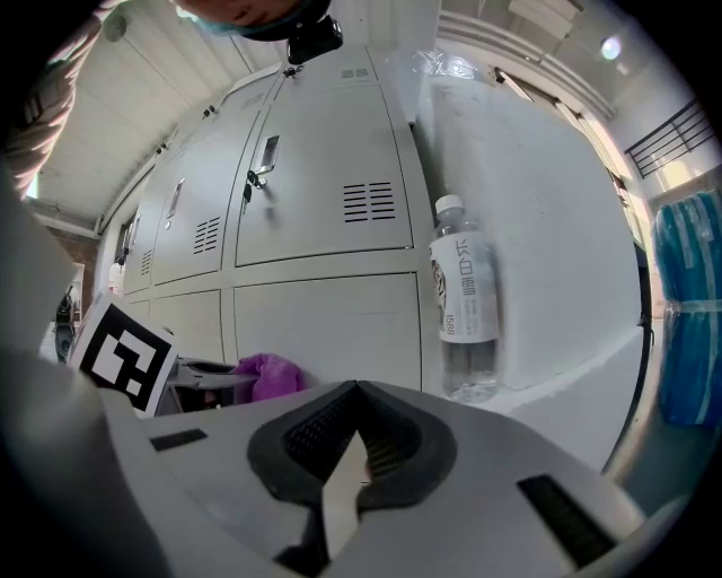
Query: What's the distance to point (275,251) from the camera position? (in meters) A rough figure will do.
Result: Its depth is about 0.21 m.
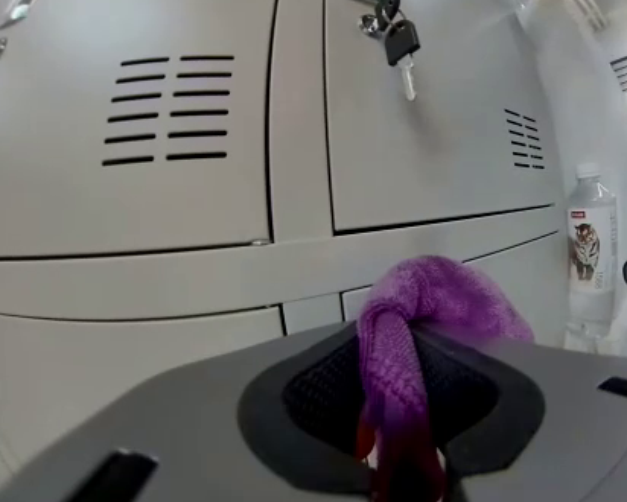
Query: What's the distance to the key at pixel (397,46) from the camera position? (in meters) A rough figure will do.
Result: Its depth is about 0.08 m.
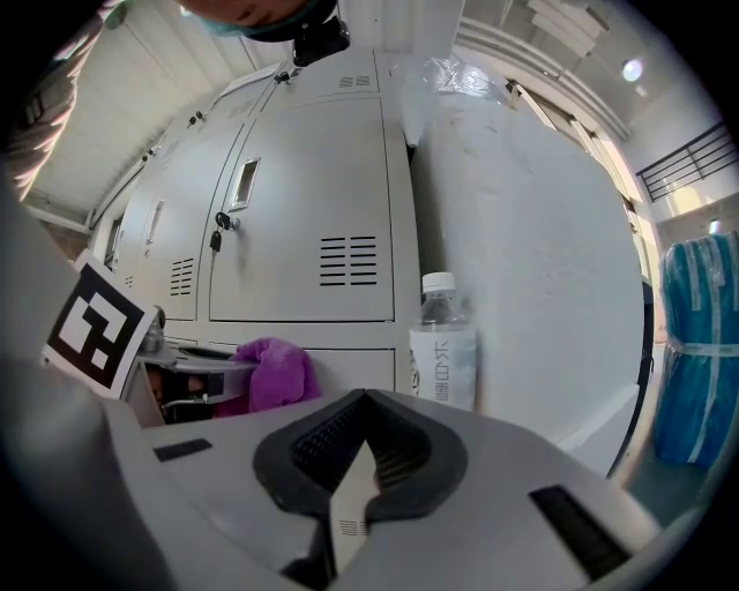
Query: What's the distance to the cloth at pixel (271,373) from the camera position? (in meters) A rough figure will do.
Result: Its depth is about 0.14 m.
